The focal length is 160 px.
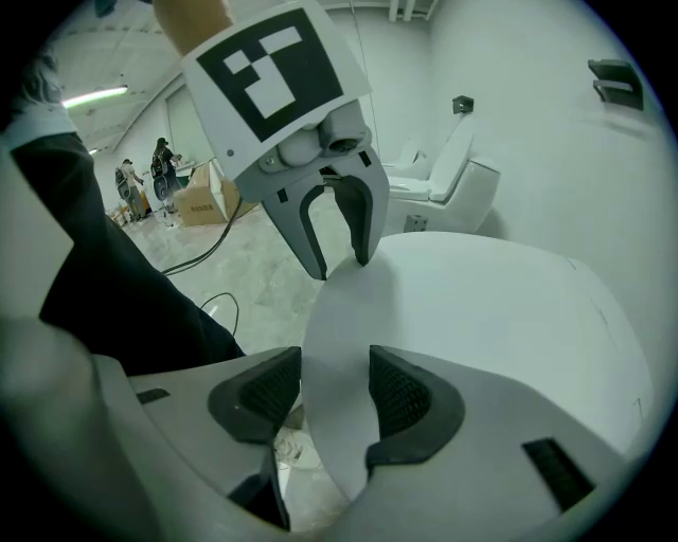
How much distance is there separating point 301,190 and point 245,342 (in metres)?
0.67

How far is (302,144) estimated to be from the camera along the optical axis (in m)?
0.08

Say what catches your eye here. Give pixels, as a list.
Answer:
- cable (206, 254)

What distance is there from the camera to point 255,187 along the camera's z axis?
0.10 metres

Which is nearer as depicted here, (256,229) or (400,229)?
(400,229)

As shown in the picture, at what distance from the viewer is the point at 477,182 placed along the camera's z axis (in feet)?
1.56

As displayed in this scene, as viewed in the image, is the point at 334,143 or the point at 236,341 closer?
the point at 334,143

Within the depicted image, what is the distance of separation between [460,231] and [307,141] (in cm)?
80.9

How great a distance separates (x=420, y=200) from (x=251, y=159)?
0.74m

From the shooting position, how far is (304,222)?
0.409 feet

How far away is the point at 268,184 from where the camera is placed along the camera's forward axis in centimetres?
9.8

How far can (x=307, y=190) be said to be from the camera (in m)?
0.11

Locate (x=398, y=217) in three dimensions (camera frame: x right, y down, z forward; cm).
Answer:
(28.6, -23.8, 69.3)

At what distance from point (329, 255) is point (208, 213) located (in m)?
1.32

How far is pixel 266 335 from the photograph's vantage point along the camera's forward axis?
0.59 metres

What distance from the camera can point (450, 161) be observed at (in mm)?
561

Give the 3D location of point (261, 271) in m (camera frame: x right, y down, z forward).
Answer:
(-0.425, 0.014, 0.858)

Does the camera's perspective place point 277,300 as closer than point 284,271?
Yes
